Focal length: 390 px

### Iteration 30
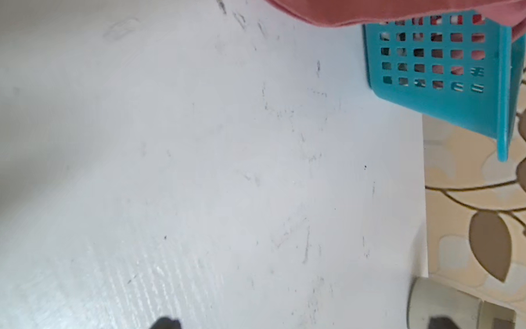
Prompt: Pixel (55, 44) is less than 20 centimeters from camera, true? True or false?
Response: True

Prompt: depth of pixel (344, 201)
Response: 29.2 centimeters

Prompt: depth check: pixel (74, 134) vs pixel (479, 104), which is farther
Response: Pixel (479, 104)


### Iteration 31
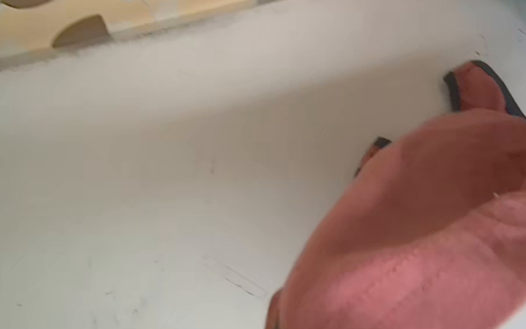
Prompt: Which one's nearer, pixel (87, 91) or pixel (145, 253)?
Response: Pixel (145, 253)

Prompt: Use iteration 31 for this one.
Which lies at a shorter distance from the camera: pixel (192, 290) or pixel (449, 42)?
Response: Pixel (192, 290)

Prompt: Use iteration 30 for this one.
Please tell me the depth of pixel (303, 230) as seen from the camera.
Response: 24.6 centimeters


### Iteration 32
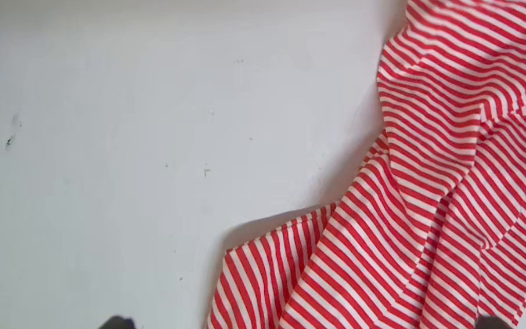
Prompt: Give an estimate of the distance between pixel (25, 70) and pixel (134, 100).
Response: 7.1 centimeters


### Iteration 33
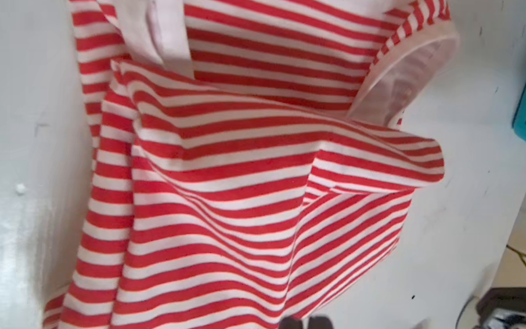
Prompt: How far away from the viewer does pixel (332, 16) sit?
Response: 22.5 centimeters

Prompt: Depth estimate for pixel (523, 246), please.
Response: 65.9 centimeters

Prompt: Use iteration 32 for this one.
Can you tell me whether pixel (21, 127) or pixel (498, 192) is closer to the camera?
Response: Pixel (21, 127)

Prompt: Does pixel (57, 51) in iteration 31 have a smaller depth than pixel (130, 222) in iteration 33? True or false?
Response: False

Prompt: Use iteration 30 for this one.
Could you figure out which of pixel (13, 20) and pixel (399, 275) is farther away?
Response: Pixel (399, 275)

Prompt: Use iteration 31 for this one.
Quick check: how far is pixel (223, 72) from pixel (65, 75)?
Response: 25.7 centimeters

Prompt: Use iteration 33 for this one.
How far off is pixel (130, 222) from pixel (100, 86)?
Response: 5.6 centimeters

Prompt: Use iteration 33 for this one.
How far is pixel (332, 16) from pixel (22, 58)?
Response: 15.7 centimeters

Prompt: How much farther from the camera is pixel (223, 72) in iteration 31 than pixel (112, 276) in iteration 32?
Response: 34.5 centimeters

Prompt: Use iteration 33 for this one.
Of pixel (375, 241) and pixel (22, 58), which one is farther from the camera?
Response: Pixel (375, 241)

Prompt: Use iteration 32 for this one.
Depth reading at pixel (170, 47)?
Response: 30.0 centimeters

